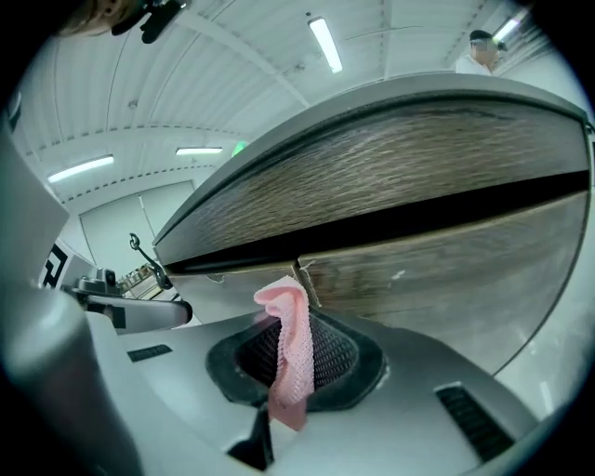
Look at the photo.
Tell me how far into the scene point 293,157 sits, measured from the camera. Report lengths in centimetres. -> 7.7
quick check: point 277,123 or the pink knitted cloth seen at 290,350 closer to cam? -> pink knitted cloth seen at 290,350
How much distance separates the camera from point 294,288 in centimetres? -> 9.9
